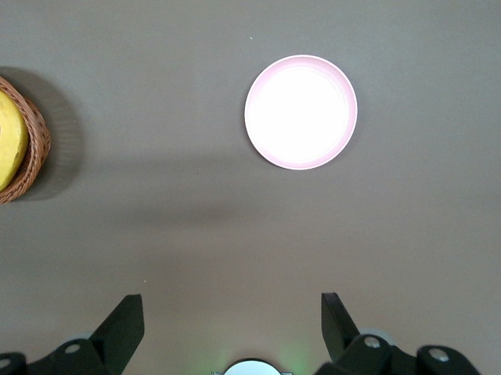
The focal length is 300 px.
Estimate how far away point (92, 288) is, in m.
0.65
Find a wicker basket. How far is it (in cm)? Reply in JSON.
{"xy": [39, 136], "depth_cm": 50.8}
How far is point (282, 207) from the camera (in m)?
0.60
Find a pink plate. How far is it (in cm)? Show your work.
Position in the image: (301, 101)
Endpoints: (300, 55), (300, 169)
Span in the image = 169 - 55 = 114 px
Actual span ~ 19.7 cm
Depth = focal length * actual span / span in the image = 300 * 19.7 / 114 = 51.8 cm
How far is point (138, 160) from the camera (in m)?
0.58
